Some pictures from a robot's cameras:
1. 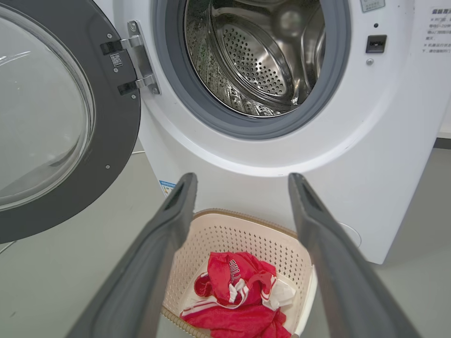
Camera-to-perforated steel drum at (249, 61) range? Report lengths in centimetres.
75.9
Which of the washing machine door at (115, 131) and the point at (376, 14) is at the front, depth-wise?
point at (376, 14)
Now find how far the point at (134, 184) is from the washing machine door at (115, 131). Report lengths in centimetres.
54.1
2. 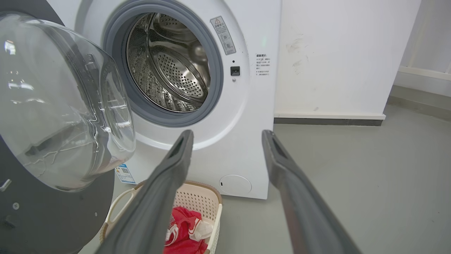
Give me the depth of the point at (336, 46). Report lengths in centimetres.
84.9
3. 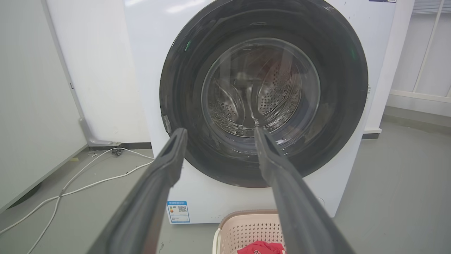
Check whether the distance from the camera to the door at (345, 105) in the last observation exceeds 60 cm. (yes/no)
no
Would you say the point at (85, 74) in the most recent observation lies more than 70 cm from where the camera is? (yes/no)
yes
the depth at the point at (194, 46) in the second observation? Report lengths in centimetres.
78.9
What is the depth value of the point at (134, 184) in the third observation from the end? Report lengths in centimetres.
97.4
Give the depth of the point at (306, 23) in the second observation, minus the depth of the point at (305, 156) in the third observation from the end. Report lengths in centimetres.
38.6
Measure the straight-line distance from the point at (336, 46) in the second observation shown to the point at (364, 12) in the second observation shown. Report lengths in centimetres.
17.2
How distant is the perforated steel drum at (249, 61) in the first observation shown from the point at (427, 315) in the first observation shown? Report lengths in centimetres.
80.3
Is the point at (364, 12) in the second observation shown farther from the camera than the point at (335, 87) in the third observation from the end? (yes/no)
yes
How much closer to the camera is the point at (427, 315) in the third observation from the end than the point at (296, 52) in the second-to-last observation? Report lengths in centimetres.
46.3
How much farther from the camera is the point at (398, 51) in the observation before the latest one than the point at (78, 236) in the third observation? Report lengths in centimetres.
17.6
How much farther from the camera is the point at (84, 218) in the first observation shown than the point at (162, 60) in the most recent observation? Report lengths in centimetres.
45.3
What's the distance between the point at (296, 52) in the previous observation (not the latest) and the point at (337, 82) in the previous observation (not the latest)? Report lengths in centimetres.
28.5
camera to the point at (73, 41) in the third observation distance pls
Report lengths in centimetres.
91.0
